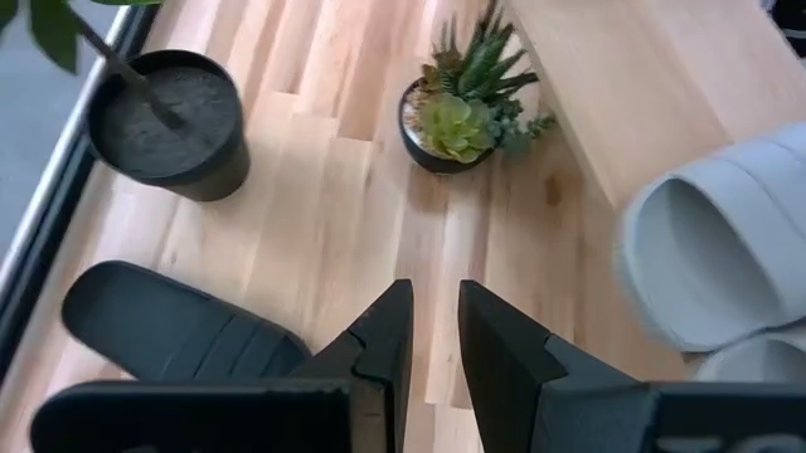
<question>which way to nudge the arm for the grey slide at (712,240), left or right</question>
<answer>right</answer>
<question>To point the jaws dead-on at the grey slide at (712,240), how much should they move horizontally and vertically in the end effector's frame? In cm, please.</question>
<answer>right 16.4 centimetres and down 2.9 centimetres</answer>
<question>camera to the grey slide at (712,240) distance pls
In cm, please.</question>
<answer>23.0 centimetres</answer>
